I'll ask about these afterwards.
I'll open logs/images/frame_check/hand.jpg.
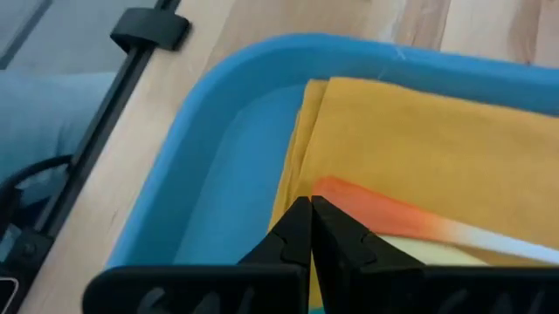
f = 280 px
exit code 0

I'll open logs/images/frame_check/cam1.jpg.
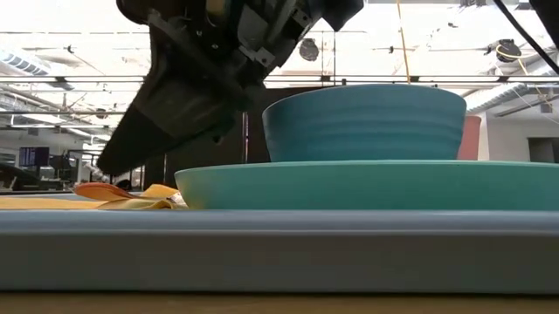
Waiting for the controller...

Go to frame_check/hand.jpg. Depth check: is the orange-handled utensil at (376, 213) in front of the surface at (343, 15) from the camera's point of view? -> Yep
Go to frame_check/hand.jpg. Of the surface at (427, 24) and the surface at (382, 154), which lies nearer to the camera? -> The surface at (382, 154)
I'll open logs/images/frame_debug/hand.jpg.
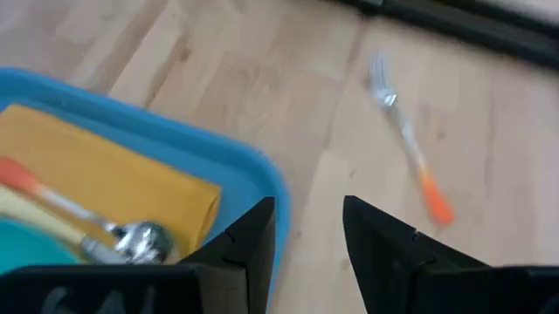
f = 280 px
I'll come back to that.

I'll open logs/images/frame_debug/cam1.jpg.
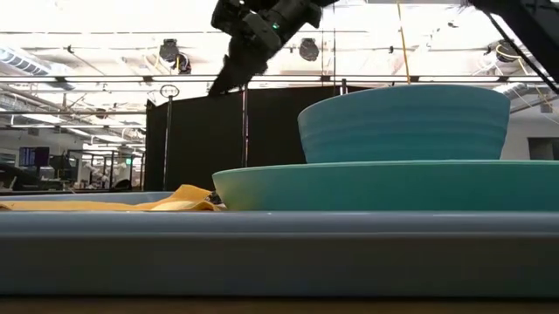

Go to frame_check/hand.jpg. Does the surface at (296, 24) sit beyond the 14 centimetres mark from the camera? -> Yep
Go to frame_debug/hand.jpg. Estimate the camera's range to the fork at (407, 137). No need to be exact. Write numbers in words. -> Thirty-one centimetres
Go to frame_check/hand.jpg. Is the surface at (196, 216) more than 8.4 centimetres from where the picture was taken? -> Yep
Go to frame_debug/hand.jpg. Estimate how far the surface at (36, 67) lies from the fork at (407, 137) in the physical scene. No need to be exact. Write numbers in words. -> Forty-one centimetres
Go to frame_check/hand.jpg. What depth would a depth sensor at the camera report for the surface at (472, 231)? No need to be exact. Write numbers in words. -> Eleven centimetres
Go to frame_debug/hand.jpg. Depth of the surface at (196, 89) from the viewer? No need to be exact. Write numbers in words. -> Thirty-one centimetres
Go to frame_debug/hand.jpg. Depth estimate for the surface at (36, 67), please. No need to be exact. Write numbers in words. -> Thirty centimetres
